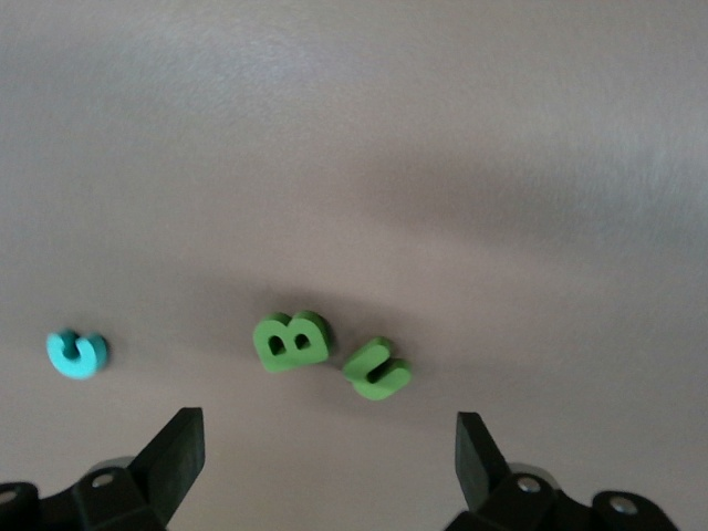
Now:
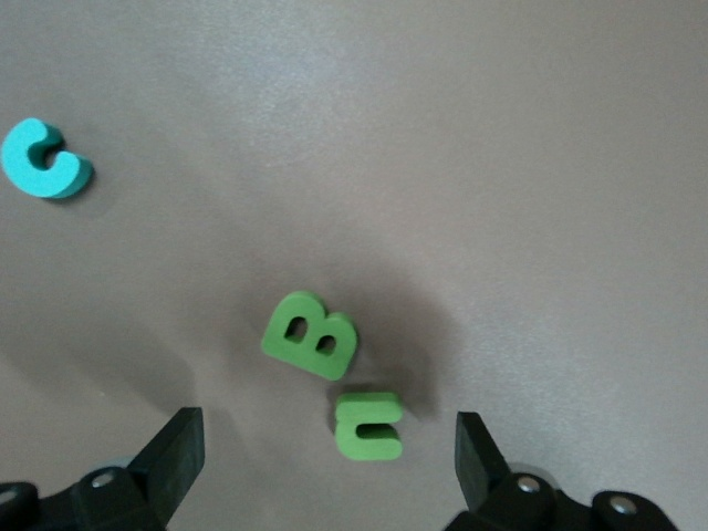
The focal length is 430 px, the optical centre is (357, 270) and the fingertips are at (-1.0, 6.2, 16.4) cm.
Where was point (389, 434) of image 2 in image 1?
[393, 367]
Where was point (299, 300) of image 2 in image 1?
[263, 326]
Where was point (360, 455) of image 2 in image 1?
[381, 393]
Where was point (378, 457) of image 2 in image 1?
[396, 387]
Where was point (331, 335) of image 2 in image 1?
[300, 334]
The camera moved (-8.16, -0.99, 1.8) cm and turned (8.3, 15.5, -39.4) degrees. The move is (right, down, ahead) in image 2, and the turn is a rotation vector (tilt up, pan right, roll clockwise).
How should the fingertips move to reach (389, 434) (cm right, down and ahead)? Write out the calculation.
In image 1: (393, 367)
Lens distortion: small
With the camera's turn undone = (393, 367) rotated by (-8.3, -15.5, 39.4) degrees = (185, 396)
Shift in x = 185 − 389 = -204 px
Pixels from centre = 185 − 357 = -172 px
Depth = (focal length × move right − pixels from centre × move ahead) ÷ shift = (430 × (-8.16) − (-172) × 1.8) ÷ (-204) = (-3508.8 − (-309.6)) ÷ (-204) = -3199.2 ÷ (-204) = 15.7 cm
Right of the camera = (x − centre x) × depth ÷ focal length = (389 − 357) × 15.7 ÷ 430 = 1.2 cm
Down from the camera = (y − centre y) × depth ÷ focal length = (434 − 270) × 15.7 ÷ 430 = 6.0 cm
From the fingertips = (right, down, depth) − fingertips = (1.2, 6.0, 15.7) − (-1.0, 6.2, 16.4) = (2.2, -0.2, -0.7) cm
Between the fingers? maybe
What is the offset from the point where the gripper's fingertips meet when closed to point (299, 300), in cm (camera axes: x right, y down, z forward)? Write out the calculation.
In image 1: (263, 326)
Lens distortion: small
With the camera's turn undone = (263, 326) rotated by (-8.3, -15.5, 39.4) degrees = (97, 271)
Shift in x = 97 − 299 = -202 px
Pixels from centre = 97 − 357 = -260 px
Depth = (focal length × move right − pixels from centre × move ahead) ÷ shift = (430 × (-8.16) − (-260) × 1.8) ÷ (-202) = (-3508.8 − (-468)) ÷ (-202) = -3040.8 ÷ (-202) = 15.1 cm
Right of the camera = (x − centre x) × depth ÷ focal length = (299 − 357) × 15.1 ÷ 430 = -2.0 cm
Down from the camera = (y − centre y) × depth ÷ focal length = (300 − 270) × 15.1 ÷ 430 = 1.1 cm
From the fingertips = (right, down, depth) − fingertips = (-2.0, 1.1, 15.1) − (-1.0, 6.2, 16.4) = (-1.0, -5.1, -1.3) cm
Between the fingers? no
